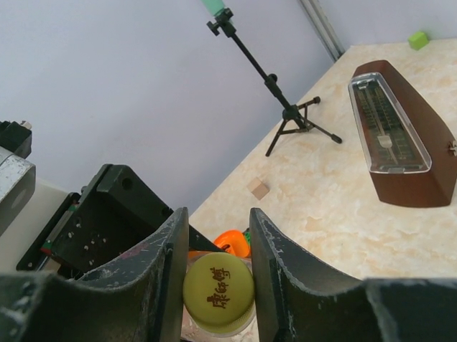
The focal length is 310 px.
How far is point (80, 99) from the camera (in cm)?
67.4
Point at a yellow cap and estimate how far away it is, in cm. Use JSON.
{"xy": [219, 284], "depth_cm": 11.6}
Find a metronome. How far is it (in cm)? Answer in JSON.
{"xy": [409, 144], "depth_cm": 37.1}
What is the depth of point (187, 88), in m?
0.76
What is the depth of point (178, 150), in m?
0.79
